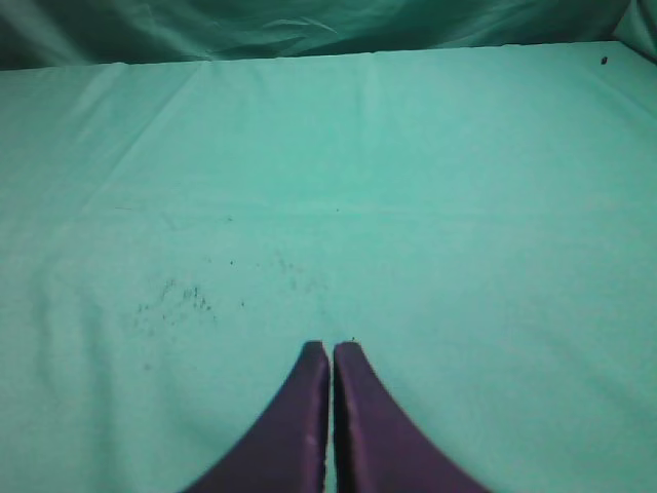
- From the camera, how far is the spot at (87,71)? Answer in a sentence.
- I'd say 71.8 centimeters.
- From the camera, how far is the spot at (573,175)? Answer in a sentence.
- I'd say 40.1 centimeters.
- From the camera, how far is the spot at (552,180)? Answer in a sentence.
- I'd say 39.9 centimeters.
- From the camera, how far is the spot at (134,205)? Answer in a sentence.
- I'd say 43.3 centimeters.
